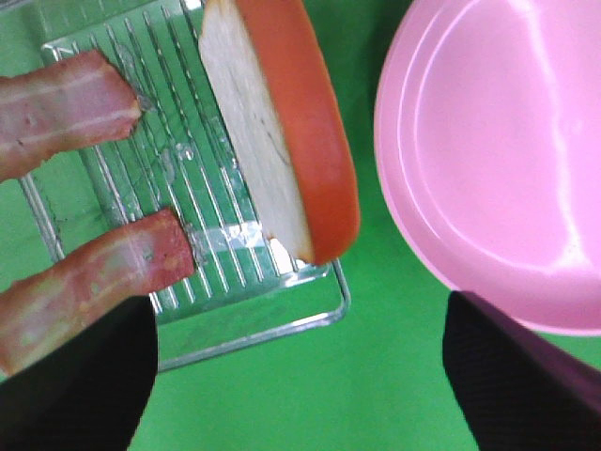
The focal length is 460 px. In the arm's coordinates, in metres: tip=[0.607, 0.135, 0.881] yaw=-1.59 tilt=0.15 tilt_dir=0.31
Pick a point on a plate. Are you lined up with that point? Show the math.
Plate: at (489, 102)
Where the gripper would land: (307, 204)
Offset right in the image ~ 0.095 m
Offset up in the image ~ 0.059 m
Image right, in the arm's axes = (cos(yaw), sin(yaw)) = (cos(-1.59), sin(-1.59)) = (-0.019, -1.000)
Image up, in the arm's axes = (-sin(yaw), cos(yaw)) = (1.000, -0.019)
Move = offset right * image right + offset up * image up = 0.095 * (-0.019, -1.000) + 0.059 * (1.000, -0.019) = (0.057, -0.096) m
New position = tip + move = (0.607, 0.135) + (0.057, -0.096) = (0.664, 0.039) m
Length of the move = sqrt(0.057**2 + (-0.096)**2) = 0.112 m
Lined up (within 0.02 m)? 0.112 >= 0.02, so no
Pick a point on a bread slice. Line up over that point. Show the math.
Bread slice: at (261, 56)
Where the gripper would land: (307, 204)
Offset right in the image ~ -0.013 m
Offset up in the image ~ 0.069 m
Image right, in the arm's axes = (cos(yaw), sin(yaw)) = (cos(-1.59), sin(-1.59)) = (-0.019, -1.000)
Image up, in the arm's axes = (-sin(yaw), cos(yaw)) = (1.000, -0.019)
Move = offset right * image right + offset up * image up = -0.013 * (-0.019, -1.000) + 0.069 * (1.000, -0.019) = (0.069, 0.012) m
New position = tip + move = (0.607, 0.135) + (0.069, 0.012) = (0.676, 0.147) m
Length of the move = sqrt(0.069**2 + 0.012**2) = 0.070 m
Lined up before moving (within 0.02 m)? 0.070 >= 0.02, so no
